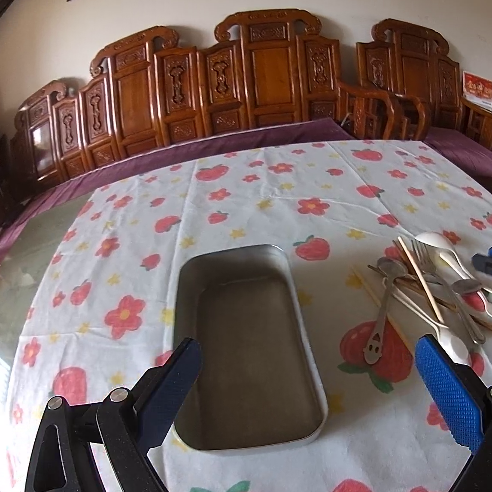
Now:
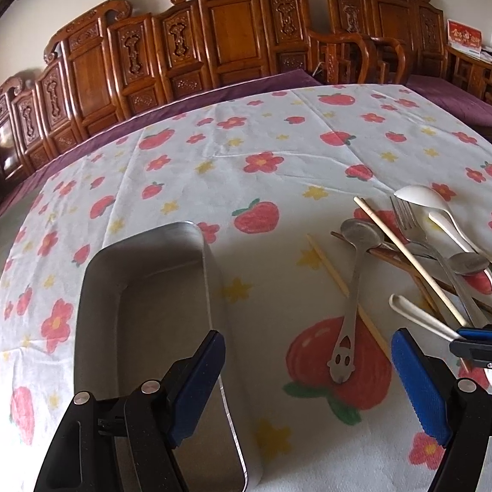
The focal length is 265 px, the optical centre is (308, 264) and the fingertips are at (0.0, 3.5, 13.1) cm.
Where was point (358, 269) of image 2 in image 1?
[387, 290]
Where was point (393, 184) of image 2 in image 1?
[414, 231]
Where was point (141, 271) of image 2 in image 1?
[218, 280]
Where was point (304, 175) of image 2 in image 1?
[346, 220]
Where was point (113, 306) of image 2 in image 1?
[193, 304]
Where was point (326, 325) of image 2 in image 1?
[367, 325]
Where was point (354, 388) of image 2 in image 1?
[387, 367]
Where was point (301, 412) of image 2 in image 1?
[351, 383]
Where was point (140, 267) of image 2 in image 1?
[219, 276]
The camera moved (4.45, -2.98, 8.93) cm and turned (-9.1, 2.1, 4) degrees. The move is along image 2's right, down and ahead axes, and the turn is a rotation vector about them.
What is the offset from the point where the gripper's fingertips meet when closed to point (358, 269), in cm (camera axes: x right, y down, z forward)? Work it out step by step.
Match in image 1: (387, 290)
Lens distortion: small
With the camera's turn undone = (387, 290) rotated by (9.1, -2.1, -4) degrees = (377, 243)
Disparity in y = 243 − 269 = -26 px
Pixels from centre = 243 − 264 = -21 px
Depth = (focal length × move down − pixels from centre × move ahead) ÷ disparity = (265 × (-2.98) − (-21) × 8.93) ÷ (-26) = (-789.7 − (-187.53)) ÷ (-26) = -602.17 ÷ (-26) = 23.2 cm
Right of the camera = (x − centre x) × depth ÷ focal length = (358 − 308) × 23.2 ÷ 265 = 4.4 cm
Down from the camera = (y − centre y) × depth ÷ focal length = (269 − 264) × 23.2 ÷ 265 = 0.4 cm
Offset = (right, down, depth) − fingertips = (4.4, 0.4, 23.2) − (0.0, 3.5, 13.1) = (4.4, -3.1, 10.1) cm
Is that point where the fingertips would close? no
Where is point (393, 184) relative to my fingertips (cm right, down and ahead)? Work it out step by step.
Match in image 1: (414, 231)
Lens distortion: small
With the camera's turn undone = (414, 231) rotated by (9.1, -2.1, -4) degrees = (402, 181)
Disparity in x = 402 − 393 = 9 px, too small to triangulate
Depth ≈ 30.5 cm
Right of the camera ≈ 10.6 cm
Down from the camera ≈ -9.8 cm
Offset = (right, down, depth) − fingertips = (10.6, -9.8, 30.5) − (0.0, 3.5, 13.1) = (10.6, -13.3, 17.4) cm
Is that point where the fingertips would close? no
